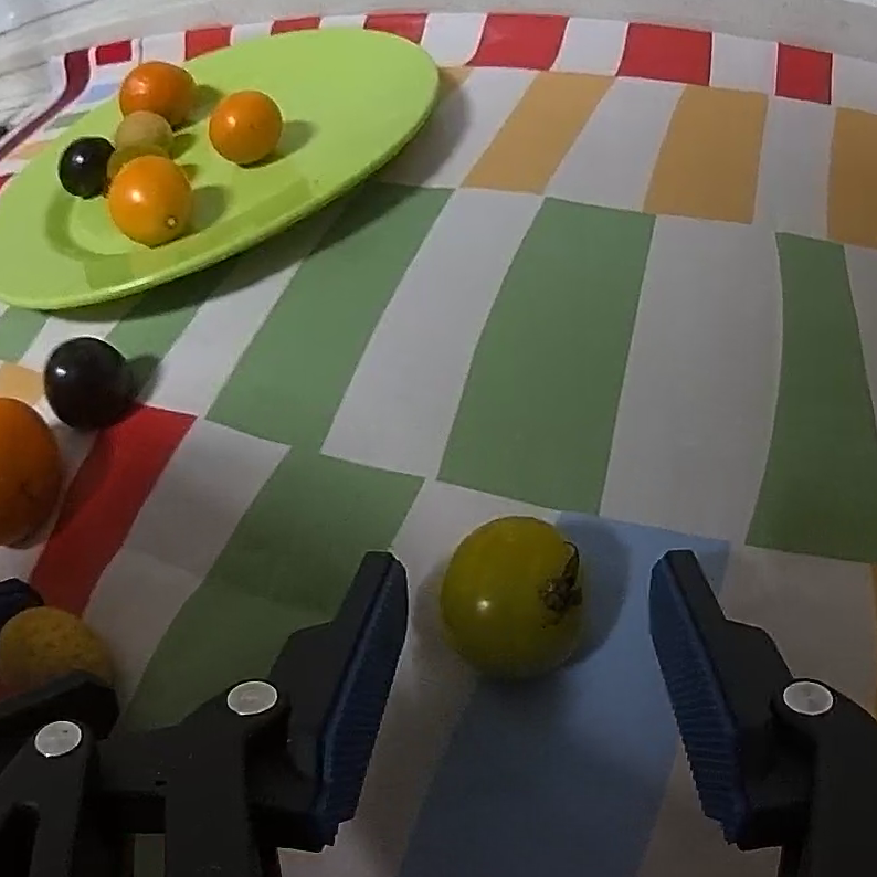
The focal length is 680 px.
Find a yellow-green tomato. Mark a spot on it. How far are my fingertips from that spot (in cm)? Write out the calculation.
Where the fingertips would meet: at (534, 574), depth ≈ 12.9 cm
Yellow-green tomato: at (508, 595), depth ≈ 11.0 cm
Ahead = object depth − fingertip depth = 11.0 − 12.9 = -1.9 cm
Right of the fingertips ≈ -0.4 cm
Down from the fingertips ≈ -0.2 cm
Total distance = √(ahead² + right² + down²) = √((-1.9)² + (-0.4)² + (-0.2)²) = 2.0 cm
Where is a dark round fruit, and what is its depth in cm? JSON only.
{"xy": [91, 391], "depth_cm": 16.1}
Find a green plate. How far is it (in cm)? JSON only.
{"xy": [355, 93], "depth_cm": 27.2}
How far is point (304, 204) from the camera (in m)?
0.199
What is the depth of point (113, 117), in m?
0.292
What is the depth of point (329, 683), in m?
0.082
